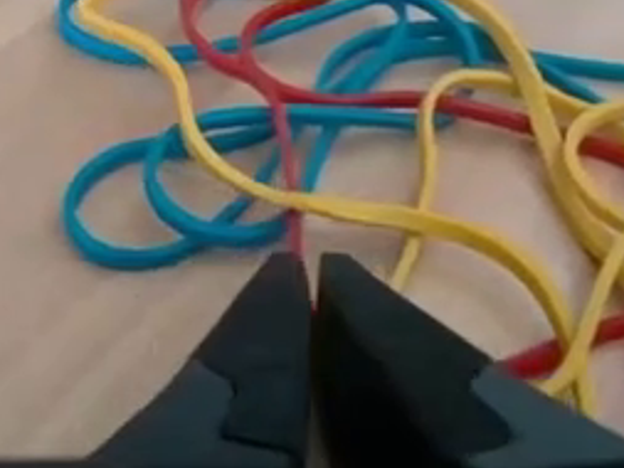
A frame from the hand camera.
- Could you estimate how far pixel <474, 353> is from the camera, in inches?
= 3.2
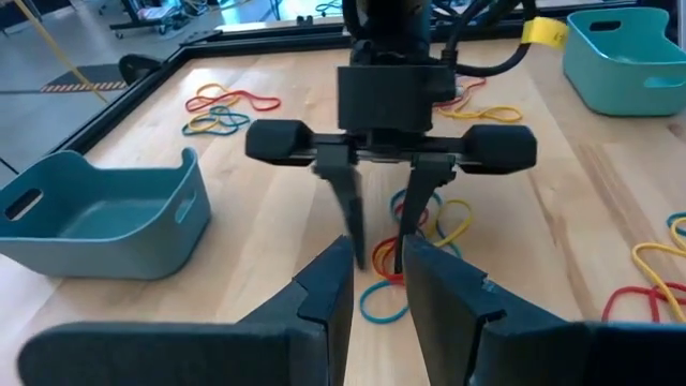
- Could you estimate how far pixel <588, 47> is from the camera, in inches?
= 13.7
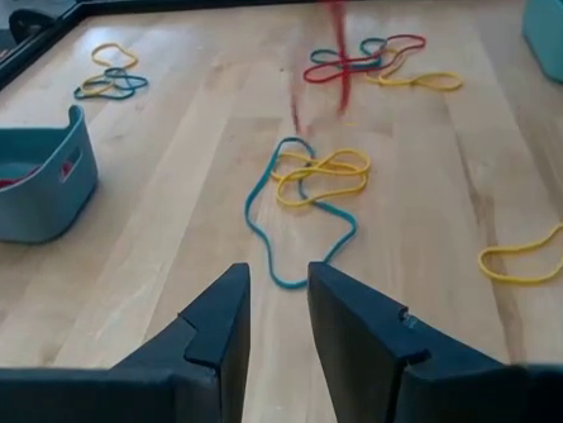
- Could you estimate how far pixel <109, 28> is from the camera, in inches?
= 22.4
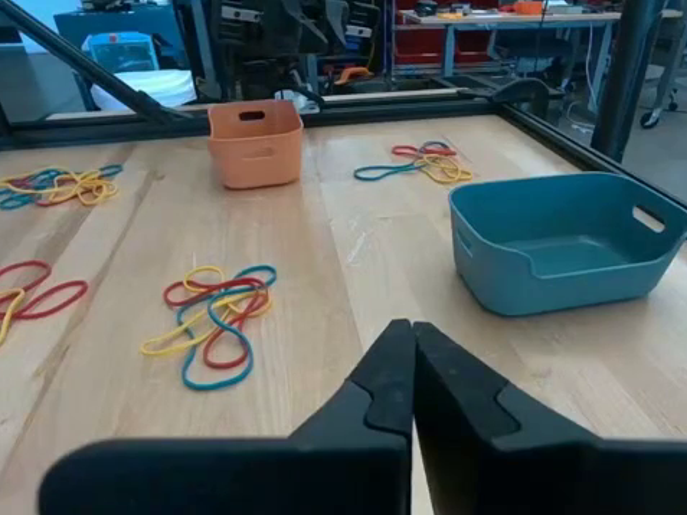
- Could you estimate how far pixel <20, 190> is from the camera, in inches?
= 21.1
